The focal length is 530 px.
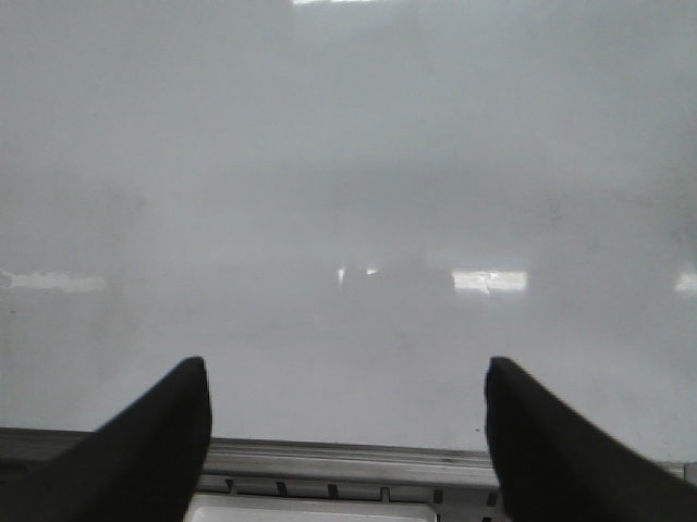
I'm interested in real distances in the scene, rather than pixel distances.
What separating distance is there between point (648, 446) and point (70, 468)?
294 millimetres

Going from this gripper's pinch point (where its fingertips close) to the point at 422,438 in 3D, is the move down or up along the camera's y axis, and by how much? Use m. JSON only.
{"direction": "down", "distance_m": 0.072}

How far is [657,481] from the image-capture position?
71mm

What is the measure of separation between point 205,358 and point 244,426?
45 millimetres

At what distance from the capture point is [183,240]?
30.4 centimetres

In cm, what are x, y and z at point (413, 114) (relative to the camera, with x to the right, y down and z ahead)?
(3.3, -7.3, 28.8)

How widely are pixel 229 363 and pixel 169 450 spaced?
22.2 centimetres

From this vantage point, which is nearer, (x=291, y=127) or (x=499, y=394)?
(x=499, y=394)

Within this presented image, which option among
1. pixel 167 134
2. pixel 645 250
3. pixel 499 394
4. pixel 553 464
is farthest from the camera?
pixel 167 134

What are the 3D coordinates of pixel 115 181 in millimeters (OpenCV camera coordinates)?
(-135, -39, 307)

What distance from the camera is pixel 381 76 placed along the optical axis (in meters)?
0.29

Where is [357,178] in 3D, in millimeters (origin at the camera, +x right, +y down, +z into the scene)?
(3, -39, 293)

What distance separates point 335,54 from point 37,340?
238 mm

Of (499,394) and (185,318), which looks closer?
(499,394)

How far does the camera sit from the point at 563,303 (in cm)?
28.4

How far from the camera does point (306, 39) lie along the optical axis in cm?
29.3

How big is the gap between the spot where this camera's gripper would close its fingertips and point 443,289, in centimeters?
18.0

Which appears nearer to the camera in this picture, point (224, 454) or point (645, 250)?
point (645, 250)

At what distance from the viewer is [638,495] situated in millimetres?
67

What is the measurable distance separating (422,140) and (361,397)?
0.14 meters

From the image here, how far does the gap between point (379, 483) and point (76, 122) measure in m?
0.27

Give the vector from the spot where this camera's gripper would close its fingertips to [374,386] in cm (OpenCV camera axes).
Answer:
(1.1, 4.4, 17.9)

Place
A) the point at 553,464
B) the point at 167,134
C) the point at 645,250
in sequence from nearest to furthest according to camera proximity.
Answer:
1. the point at 553,464
2. the point at 645,250
3. the point at 167,134

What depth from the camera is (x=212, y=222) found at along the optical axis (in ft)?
0.99

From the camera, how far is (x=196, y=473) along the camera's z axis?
0.331 ft

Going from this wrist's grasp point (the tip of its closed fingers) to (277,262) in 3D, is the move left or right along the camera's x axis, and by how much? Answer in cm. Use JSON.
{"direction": "left", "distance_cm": 4.3}

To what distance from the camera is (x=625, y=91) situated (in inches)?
10.91
